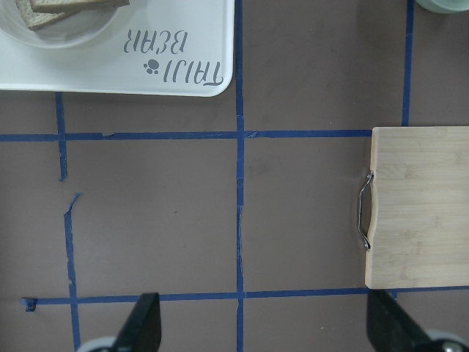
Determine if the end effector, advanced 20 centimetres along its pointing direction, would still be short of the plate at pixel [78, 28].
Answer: Yep.
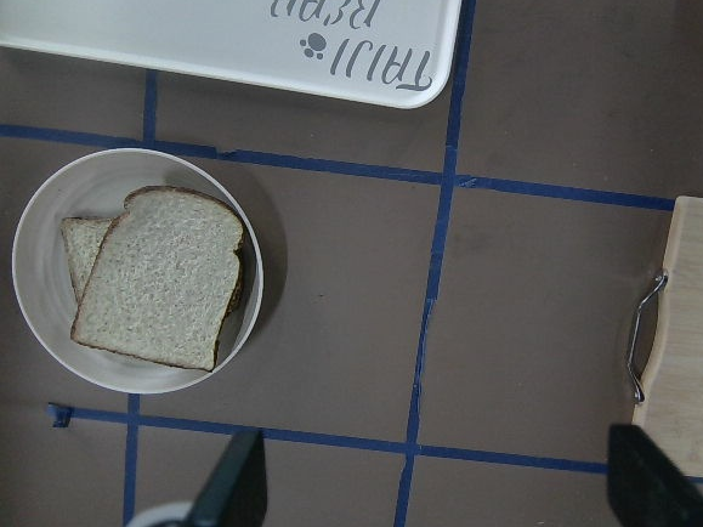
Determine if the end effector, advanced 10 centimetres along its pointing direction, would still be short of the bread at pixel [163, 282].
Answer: Yep.
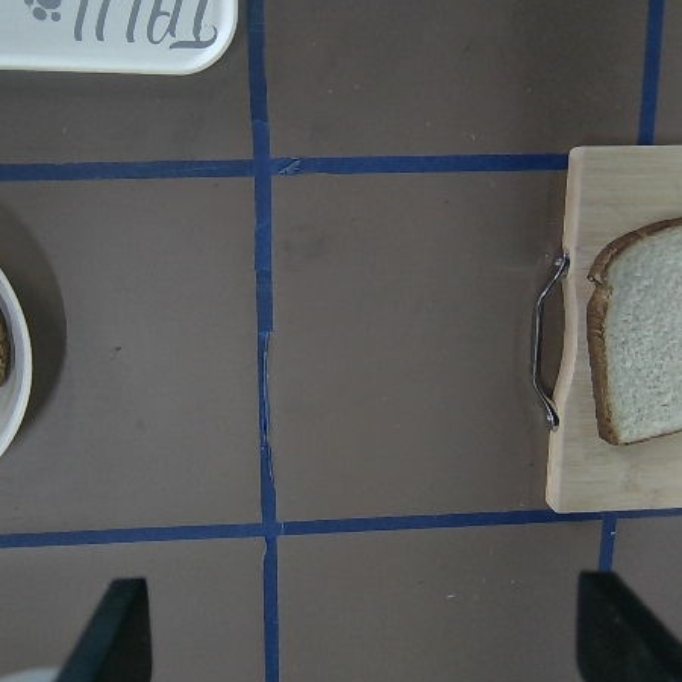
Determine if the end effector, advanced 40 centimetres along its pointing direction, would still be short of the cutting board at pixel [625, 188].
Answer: Nope.
